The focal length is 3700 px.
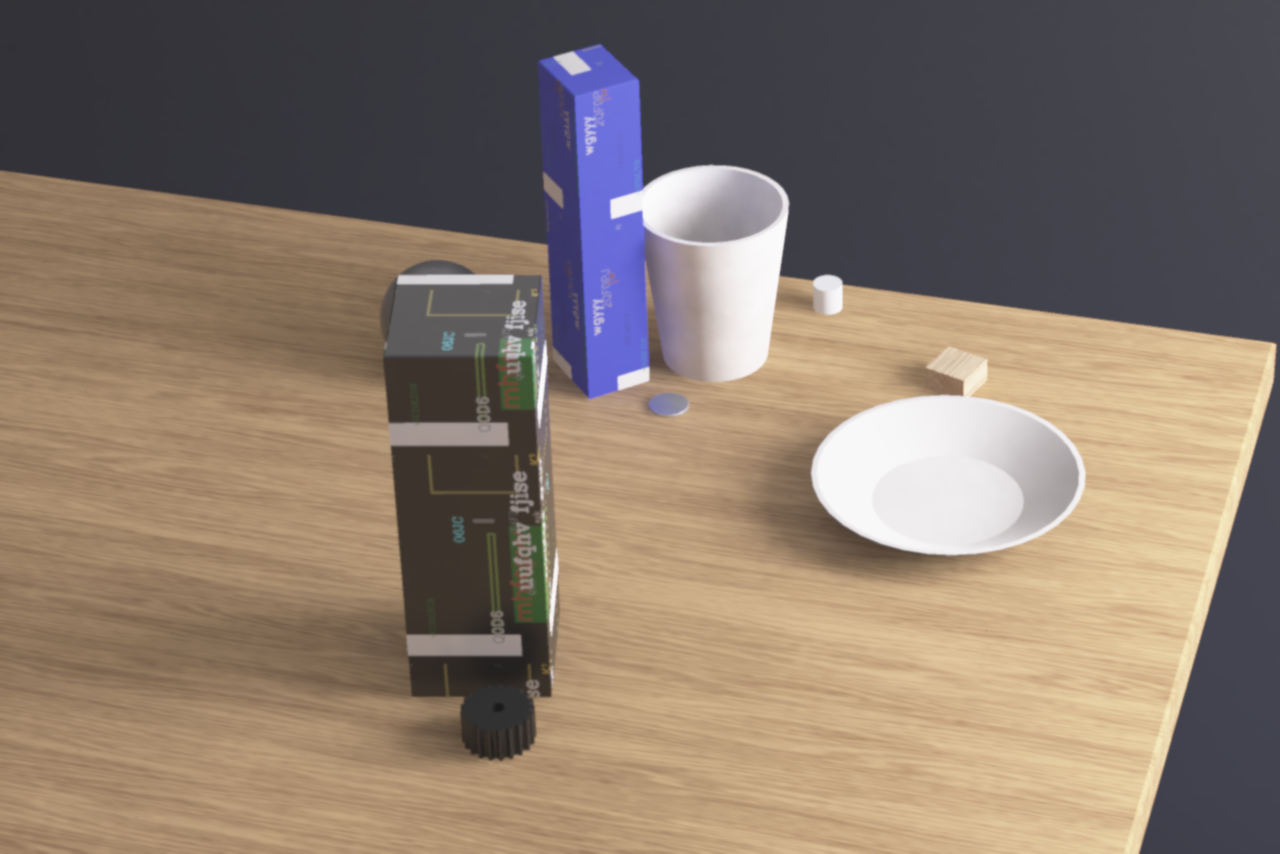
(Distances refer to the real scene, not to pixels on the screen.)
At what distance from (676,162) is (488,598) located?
811mm

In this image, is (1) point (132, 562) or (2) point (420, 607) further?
(1) point (132, 562)

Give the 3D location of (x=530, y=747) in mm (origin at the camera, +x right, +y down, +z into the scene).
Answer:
(-55, 160, 1844)

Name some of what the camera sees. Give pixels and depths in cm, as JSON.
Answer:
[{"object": "plate", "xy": [948, 475], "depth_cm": 201.8}, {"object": "coin", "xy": [668, 405], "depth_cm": 208.6}]

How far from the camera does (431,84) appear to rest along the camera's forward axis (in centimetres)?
262.3

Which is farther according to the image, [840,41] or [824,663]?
[840,41]

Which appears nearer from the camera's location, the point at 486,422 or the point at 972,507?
the point at 486,422

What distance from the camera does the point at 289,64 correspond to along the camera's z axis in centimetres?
265.0

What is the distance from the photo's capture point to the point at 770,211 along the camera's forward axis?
6.884ft

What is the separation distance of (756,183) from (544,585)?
361 mm

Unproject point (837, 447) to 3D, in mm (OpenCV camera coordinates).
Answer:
(108, 11, 2017)

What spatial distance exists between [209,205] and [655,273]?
0.348m

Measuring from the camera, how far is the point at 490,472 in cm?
179.8

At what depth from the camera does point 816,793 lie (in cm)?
181.0

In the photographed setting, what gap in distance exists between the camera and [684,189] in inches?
83.08

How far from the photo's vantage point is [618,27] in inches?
100.43

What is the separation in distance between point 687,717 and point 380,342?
0.391 m

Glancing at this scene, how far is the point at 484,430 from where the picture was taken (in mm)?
1784
